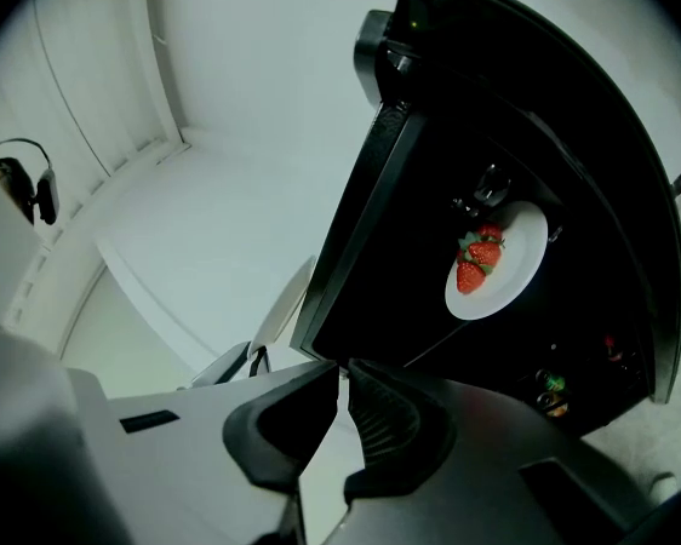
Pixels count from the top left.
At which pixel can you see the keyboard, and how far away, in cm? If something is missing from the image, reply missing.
missing
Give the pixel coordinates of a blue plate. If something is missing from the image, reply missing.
missing
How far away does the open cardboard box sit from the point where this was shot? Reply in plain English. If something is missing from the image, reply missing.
missing
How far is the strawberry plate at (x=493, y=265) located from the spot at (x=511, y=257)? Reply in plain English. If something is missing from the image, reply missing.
It's about 2.2 cm.
